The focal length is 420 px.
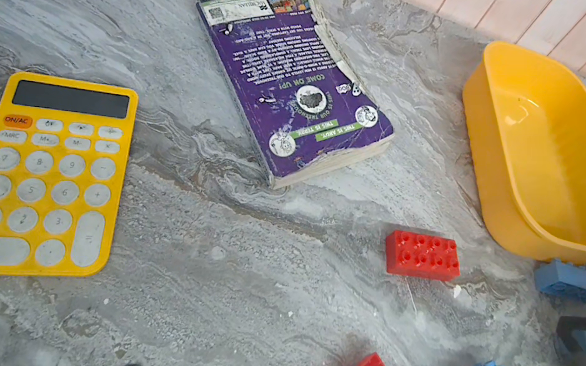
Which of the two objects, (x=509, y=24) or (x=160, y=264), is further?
(x=509, y=24)

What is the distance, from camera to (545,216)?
44.8 centimetres

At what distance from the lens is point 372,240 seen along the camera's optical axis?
1.253ft

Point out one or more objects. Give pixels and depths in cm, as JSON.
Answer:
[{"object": "yellow tub", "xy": [546, 145], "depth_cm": 50.0}]

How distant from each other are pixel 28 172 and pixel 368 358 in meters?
0.268

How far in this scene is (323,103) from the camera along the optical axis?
40.0 centimetres

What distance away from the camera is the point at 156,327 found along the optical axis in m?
0.312

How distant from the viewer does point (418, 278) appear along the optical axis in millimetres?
378

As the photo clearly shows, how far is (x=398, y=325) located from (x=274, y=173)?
0.518 feet

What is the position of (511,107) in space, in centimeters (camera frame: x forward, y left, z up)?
(51.5, -29.1, 9.3)

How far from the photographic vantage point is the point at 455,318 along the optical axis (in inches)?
14.61

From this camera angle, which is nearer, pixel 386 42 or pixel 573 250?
pixel 573 250

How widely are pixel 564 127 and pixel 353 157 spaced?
312 millimetres

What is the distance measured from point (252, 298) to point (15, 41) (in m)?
0.277

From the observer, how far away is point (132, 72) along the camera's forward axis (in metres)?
0.392

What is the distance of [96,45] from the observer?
39.4cm

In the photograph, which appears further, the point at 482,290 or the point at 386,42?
the point at 386,42

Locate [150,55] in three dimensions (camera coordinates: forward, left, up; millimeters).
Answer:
(403, 127, 111)
